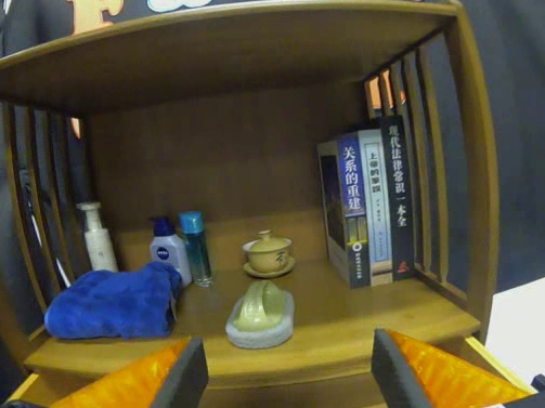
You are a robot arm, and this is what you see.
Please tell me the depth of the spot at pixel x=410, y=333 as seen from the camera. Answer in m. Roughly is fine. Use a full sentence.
Along the camera's viewing axis, the spot at pixel x=410, y=333 is 0.35 m out.
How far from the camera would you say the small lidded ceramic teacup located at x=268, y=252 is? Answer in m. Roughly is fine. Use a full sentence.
The distance between the lens and the small lidded ceramic teacup located at x=268, y=252 is 0.57 m.
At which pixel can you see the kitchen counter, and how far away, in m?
I don't see any kitchen counter in this image.
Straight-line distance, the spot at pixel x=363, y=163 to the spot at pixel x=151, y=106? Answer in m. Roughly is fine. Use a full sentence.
The direct distance between the spot at pixel x=363, y=163 and the spot at pixel x=151, y=106 works out to 0.40 m.
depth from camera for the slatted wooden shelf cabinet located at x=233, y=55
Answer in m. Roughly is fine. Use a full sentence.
Seen from the camera, the slatted wooden shelf cabinet located at x=233, y=55 lies at a depth of 0.36 m.
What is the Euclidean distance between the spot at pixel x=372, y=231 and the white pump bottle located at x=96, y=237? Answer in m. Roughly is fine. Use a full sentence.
distance from the spot at pixel x=372, y=231 to the white pump bottle located at x=96, y=237 is roughly 0.45 m
